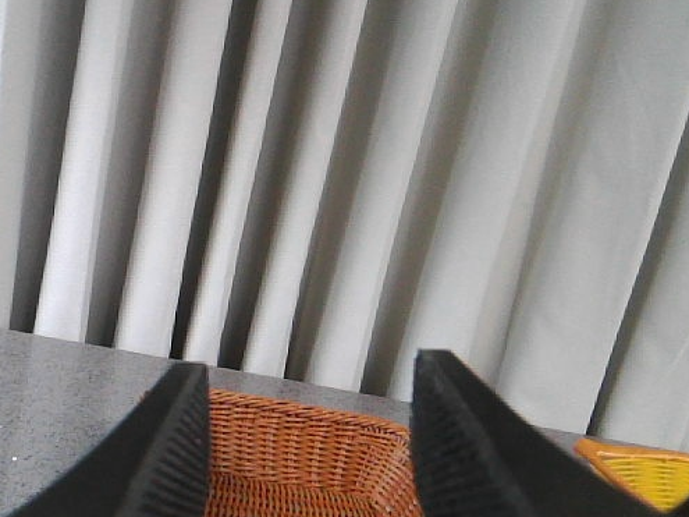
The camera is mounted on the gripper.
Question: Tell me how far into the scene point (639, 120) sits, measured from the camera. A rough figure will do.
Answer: 75 centimetres

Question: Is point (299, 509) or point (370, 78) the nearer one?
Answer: Point (299, 509)

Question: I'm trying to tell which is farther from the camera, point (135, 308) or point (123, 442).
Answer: Point (135, 308)

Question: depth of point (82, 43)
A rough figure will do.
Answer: 69 centimetres

